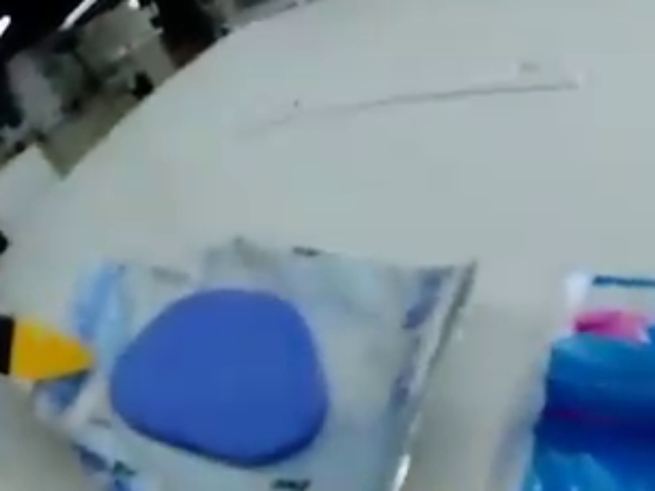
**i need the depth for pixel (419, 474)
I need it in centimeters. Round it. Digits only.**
12

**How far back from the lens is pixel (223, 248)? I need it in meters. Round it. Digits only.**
0.22

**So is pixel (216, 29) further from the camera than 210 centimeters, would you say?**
Yes

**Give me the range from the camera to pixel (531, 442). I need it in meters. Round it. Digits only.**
0.10

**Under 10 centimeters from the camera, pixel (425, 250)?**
No

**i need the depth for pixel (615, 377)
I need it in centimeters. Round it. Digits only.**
8

